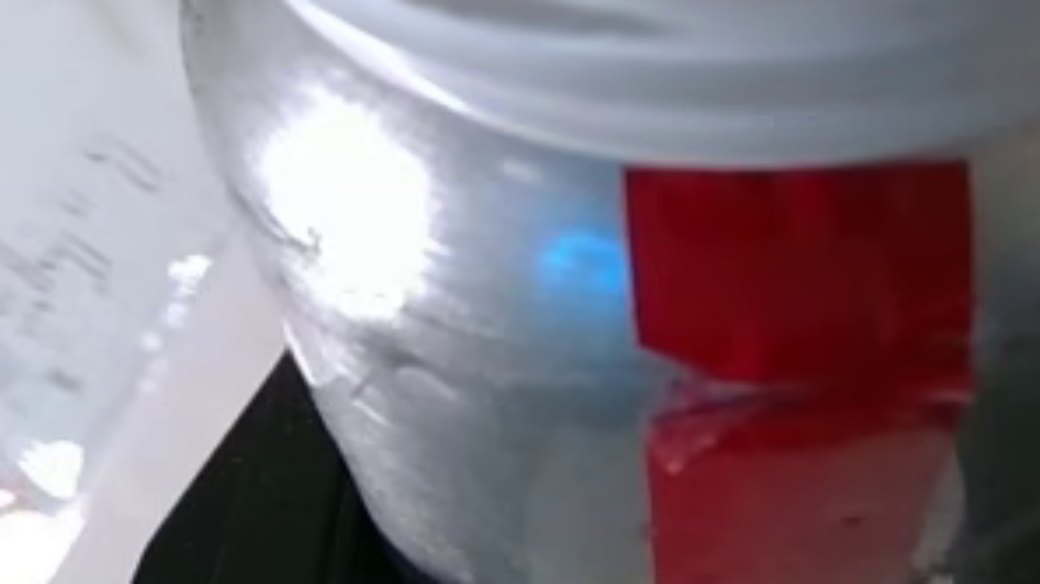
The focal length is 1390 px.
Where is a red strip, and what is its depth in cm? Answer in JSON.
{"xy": [814, 288], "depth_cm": 5.6}
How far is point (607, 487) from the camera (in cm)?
6.5
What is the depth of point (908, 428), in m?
0.061
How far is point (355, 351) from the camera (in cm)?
6.7
